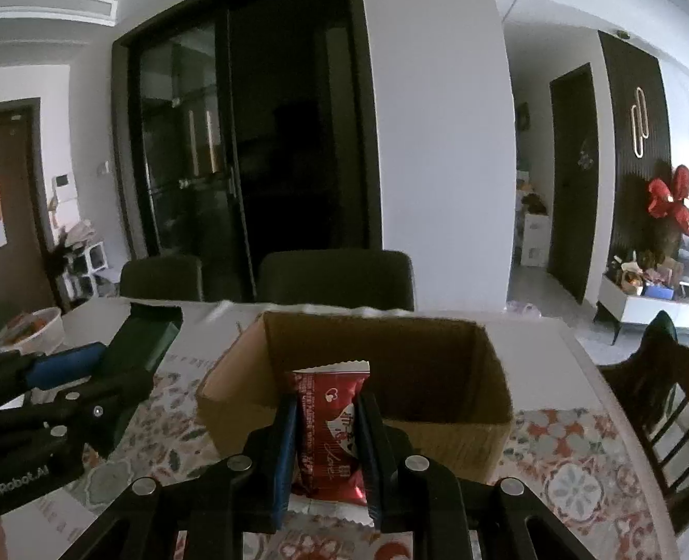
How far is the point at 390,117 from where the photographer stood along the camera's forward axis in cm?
120.0

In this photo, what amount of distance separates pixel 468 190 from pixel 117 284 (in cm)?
203.7

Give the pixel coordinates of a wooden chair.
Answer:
(675, 400)

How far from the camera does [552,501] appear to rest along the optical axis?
0.722ft

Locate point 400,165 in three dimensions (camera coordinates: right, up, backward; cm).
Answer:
(23.4, 48.0, -126.7)

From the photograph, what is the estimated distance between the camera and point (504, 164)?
117.4 cm

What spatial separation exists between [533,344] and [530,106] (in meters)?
3.78

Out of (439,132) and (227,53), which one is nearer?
(439,132)

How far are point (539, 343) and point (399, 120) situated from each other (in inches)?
41.15

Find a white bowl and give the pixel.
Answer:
[37, 330]

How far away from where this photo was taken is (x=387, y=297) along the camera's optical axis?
2.293ft

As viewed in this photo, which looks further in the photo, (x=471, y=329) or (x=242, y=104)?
(x=242, y=104)

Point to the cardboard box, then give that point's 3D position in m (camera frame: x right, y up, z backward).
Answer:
[428,393], at (0.093, -0.122, -0.327)

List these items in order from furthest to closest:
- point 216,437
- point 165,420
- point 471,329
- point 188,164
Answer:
point 188,164
point 165,420
point 471,329
point 216,437

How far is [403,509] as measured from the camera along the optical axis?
2.29 inches

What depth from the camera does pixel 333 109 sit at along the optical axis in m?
1.38

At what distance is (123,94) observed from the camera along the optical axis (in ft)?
4.58

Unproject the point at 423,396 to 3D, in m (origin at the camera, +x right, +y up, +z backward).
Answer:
(0.089, -0.126, -0.330)

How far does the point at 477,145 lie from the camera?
1.17 metres

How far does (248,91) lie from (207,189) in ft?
1.92
